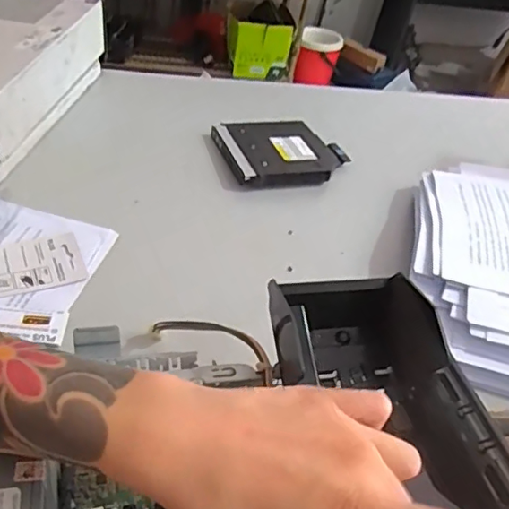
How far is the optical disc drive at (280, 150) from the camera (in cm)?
66.9
